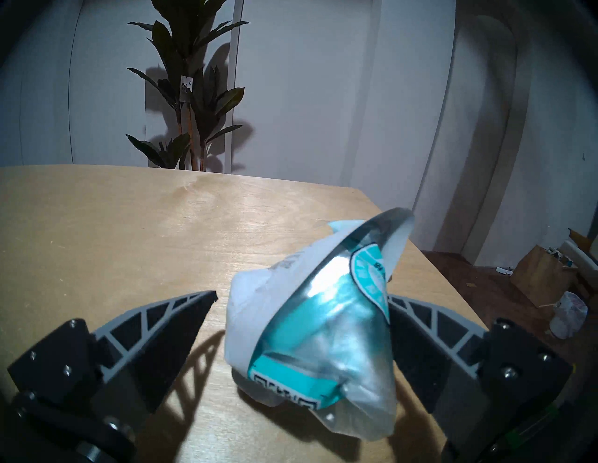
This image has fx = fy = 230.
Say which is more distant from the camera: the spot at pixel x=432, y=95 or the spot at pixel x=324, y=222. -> spot at pixel x=432, y=95
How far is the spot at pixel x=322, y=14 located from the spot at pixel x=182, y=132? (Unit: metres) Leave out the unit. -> 1.1
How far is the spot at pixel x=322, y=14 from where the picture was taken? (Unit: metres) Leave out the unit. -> 1.2
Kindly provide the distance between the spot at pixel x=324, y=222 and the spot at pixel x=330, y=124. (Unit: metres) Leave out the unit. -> 1.4
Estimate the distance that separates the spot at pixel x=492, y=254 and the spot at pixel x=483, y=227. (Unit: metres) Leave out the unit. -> 0.3
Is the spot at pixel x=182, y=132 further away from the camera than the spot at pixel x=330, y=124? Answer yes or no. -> no
